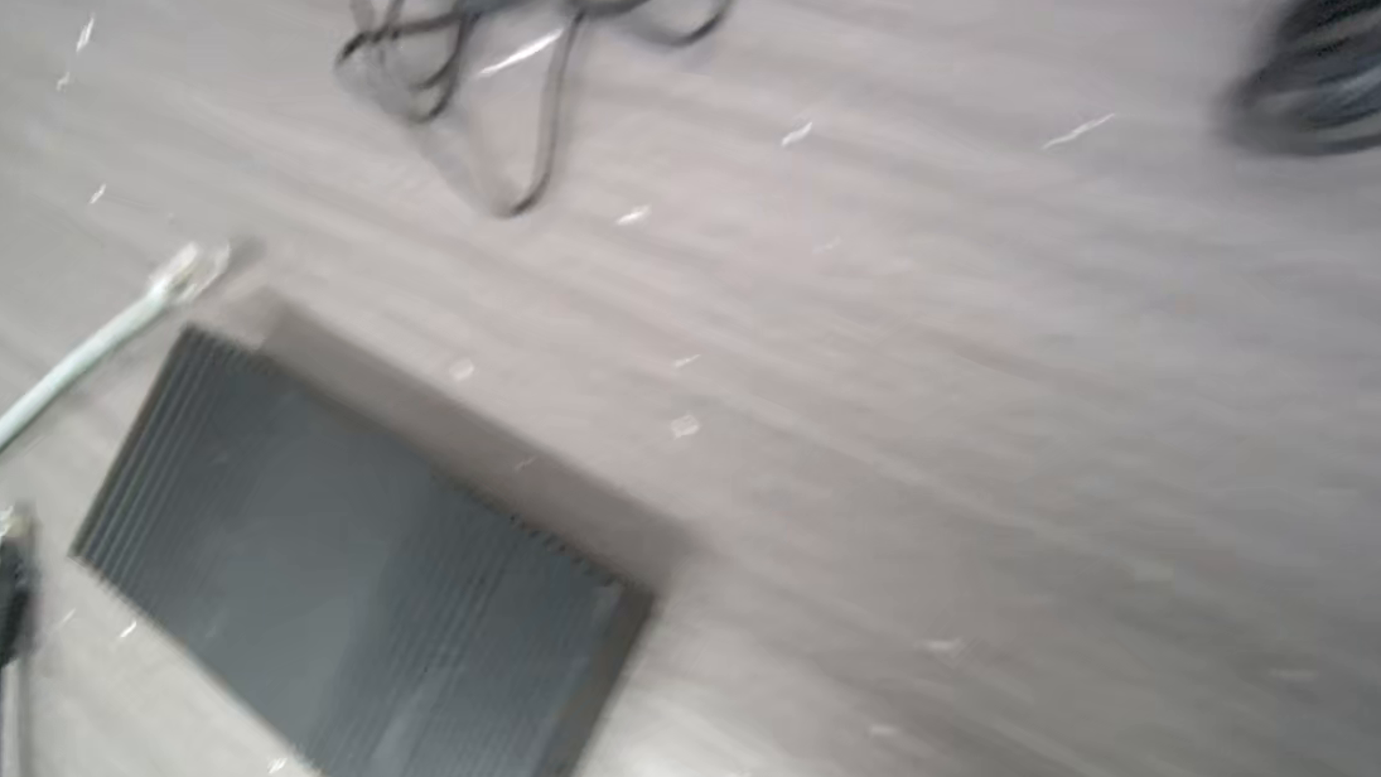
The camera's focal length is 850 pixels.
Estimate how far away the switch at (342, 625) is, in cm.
17.8
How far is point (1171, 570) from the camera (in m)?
0.155
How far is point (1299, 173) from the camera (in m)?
0.161
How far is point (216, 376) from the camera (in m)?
0.216
